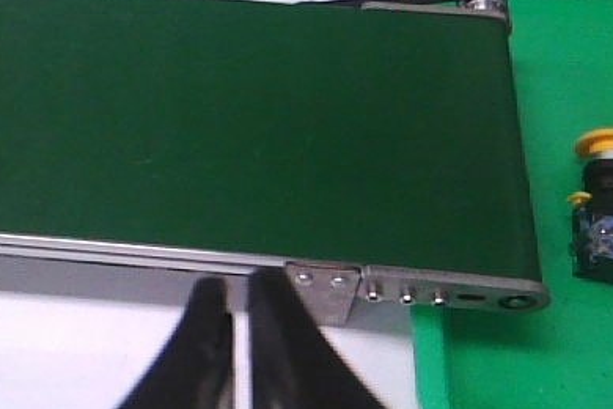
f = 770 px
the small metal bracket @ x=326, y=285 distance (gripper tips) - 9.4 in
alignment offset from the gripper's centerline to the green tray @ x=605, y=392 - right 6.7 in and down 7.1 in
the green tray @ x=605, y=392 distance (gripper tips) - 12.7 in
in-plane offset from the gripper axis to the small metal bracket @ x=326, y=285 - right 1.4 in and down 4.7 in
